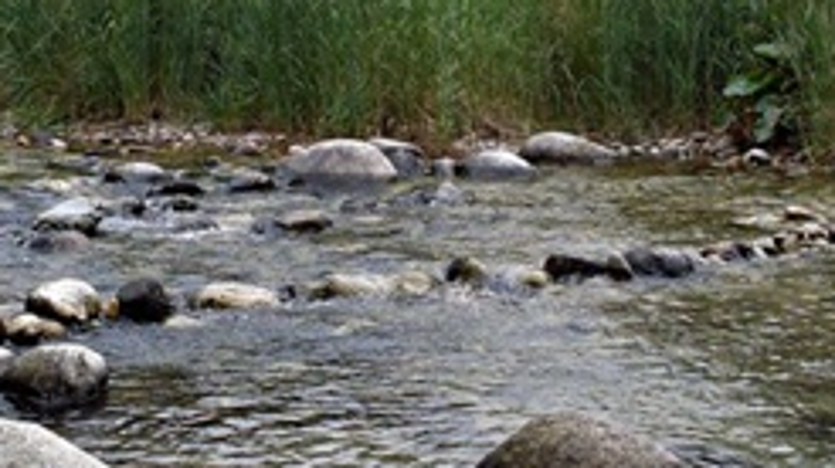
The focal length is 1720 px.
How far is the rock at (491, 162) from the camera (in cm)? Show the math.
Edge pixels: (457, 164), (531, 164)
Real size ≈ 30.8 cm
Size in the image = 531 - 457 = 74 px
Depth = focal length * real size / size in the image = 1720 * 30.8 / 74 = 715.9 cm
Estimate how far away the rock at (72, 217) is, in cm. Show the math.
Edge pixels: (38, 214), (102, 221)
Real size ≈ 21.2 cm
Size in the image = sqrt((102 - 38)^2 + (221 - 214)^2) = 64 px
Depth = focal length * real size / size in the image = 1720 * 21.2 / 64 = 569.8 cm
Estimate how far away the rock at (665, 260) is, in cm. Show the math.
Edge pixels: (624, 258), (698, 263)
Real size ≈ 21.4 cm
Size in the image = sqrt((698 - 624)^2 + (263 - 258)^2) = 74 px
Depth = focal length * real size / size in the image = 1720 * 21.4 / 74 = 497.4 cm
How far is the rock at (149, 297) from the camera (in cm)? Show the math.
Edge pixels: (116, 302), (173, 303)
Real size ≈ 15.0 cm
Size in the image = sqrt((173 - 116)^2 + (303 - 302)^2) = 57 px
Depth = focal length * real size / size in the image = 1720 * 15.0 / 57 = 452.6 cm
